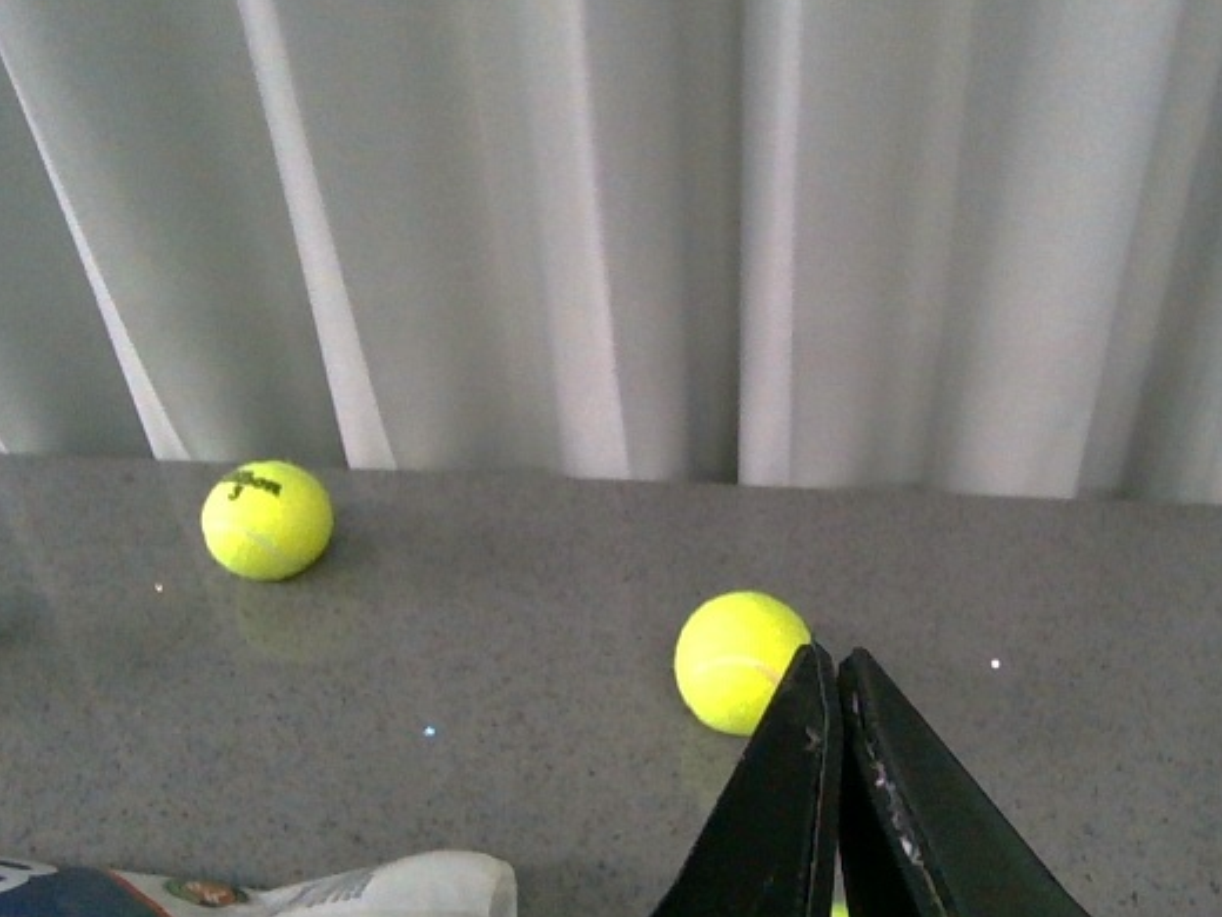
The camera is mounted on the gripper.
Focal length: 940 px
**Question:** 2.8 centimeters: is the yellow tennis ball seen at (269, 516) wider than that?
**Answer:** yes

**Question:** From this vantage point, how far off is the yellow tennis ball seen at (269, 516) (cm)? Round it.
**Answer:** 53

